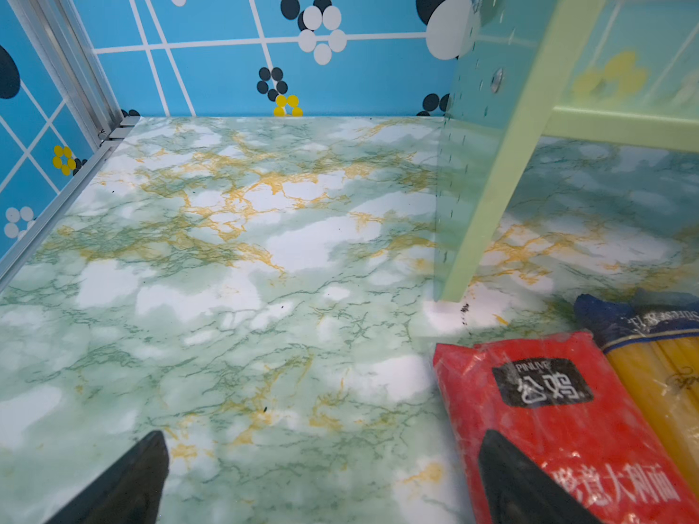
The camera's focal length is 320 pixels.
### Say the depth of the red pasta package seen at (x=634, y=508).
117mm.

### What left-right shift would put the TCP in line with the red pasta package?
116mm to the right.

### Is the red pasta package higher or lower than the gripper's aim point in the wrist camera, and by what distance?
39mm down.

